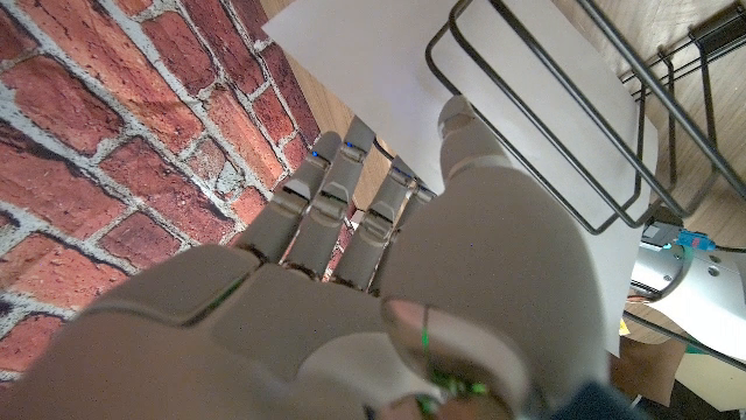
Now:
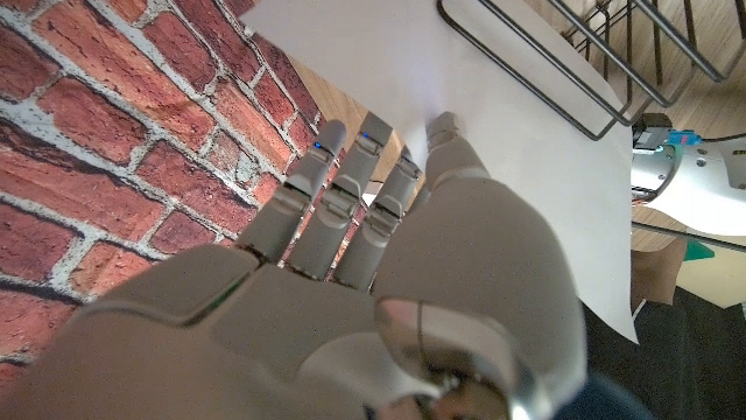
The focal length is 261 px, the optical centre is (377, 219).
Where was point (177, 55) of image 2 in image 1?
[175, 55]
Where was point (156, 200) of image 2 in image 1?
[117, 197]
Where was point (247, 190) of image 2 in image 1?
[226, 202]
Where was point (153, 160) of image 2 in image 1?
[123, 155]
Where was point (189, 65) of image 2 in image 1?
[186, 67]
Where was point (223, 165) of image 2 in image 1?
[203, 172]
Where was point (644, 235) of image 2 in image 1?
[638, 327]
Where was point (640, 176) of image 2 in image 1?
[644, 272]
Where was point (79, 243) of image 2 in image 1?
[11, 231]
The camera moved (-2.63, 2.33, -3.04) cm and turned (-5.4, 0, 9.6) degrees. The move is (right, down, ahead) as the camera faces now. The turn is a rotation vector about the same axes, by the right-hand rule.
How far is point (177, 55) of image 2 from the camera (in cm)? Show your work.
Match in image 1: (175, 55)
Lens distortion: small, but non-square pixels can throw off triangulation
Depth ~ 36.4 cm
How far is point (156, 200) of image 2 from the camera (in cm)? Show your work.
Match in image 1: (117, 197)
Lens distortion: small
With the camera's turn undone = (117, 197) rotated by (5.4, 0, -9.6) degrees = (114, 216)
Disparity in x = 114 - 156 = -42 px
Pixels from centre = 114 - 377 = -263 px
Depth = (focal length * move right - pixels from centre * move ahead) / disparity = (261 * (-2.63) - (-263) * (-3.04)) / (-42) = (-686.43 - 799.52) / (-42) = -1485.95 / (-42) = 35.4 cm
